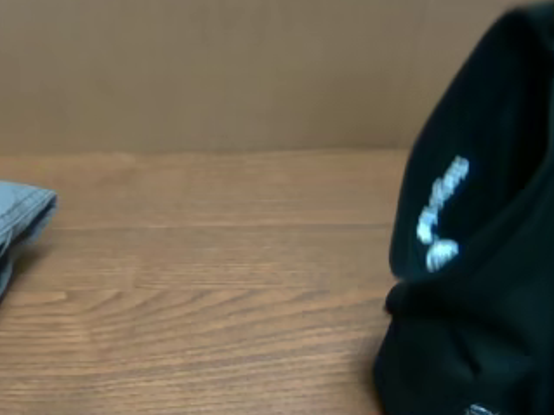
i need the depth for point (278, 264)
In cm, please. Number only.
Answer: 43.3
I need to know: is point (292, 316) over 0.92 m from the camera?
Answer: no
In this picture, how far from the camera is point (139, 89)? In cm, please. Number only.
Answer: 57.0
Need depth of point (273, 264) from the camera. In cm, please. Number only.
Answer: 43.3
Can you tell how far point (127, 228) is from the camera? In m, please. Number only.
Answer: 0.465
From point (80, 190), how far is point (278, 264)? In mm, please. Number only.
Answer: 216
